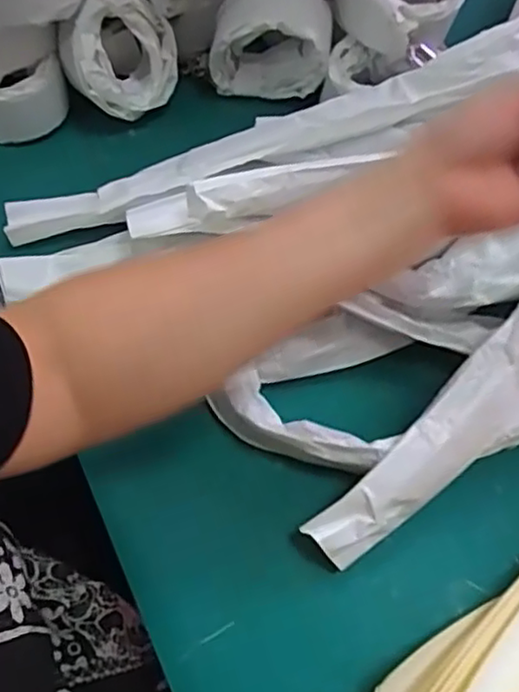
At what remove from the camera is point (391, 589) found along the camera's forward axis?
0.402 metres

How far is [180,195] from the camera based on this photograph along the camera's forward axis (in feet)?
1.508

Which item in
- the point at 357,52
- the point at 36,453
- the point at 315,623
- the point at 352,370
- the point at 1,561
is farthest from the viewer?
the point at 357,52

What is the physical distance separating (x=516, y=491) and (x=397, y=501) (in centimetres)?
9.6

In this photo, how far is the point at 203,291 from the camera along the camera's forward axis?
32.6 centimetres

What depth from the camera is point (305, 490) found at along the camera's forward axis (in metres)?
0.422

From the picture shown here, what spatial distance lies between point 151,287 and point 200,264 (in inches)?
1.09

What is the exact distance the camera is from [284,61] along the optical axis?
0.563m

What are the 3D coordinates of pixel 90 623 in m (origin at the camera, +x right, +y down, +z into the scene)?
(-0.121, 0.196, 0.453)

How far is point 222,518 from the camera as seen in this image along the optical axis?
0.411 meters

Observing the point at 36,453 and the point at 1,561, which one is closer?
the point at 1,561

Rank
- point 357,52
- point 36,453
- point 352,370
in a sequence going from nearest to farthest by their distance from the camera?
point 36,453 < point 352,370 < point 357,52

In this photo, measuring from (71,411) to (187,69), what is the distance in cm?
39.8

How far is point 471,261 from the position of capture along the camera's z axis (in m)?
0.471

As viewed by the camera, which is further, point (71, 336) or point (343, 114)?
point (343, 114)

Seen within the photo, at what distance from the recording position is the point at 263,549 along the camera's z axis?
40.7cm

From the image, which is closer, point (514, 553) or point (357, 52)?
point (514, 553)

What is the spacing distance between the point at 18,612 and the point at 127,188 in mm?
324

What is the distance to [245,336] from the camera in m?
0.330

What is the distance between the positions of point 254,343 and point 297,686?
0.661 ft

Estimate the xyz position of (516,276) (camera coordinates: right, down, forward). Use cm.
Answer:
(16.6, -4.6, 44.0)

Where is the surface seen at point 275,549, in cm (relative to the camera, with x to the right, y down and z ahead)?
(0.8, 12.6, 40.7)

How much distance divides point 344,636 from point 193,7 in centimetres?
50.0
